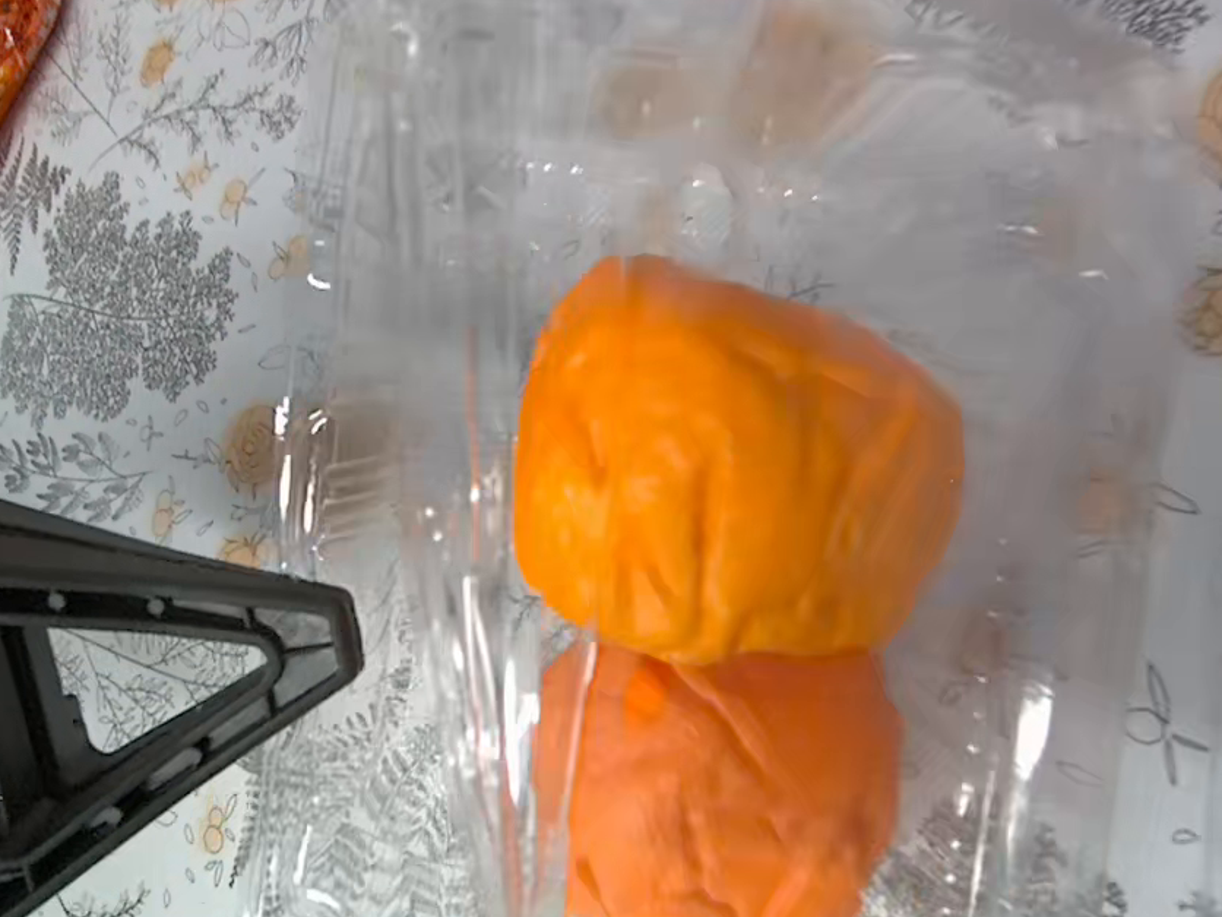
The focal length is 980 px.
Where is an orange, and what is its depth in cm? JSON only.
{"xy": [733, 445], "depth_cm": 15.6}
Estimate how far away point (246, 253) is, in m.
0.368
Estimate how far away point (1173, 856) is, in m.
0.188
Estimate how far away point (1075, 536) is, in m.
0.206
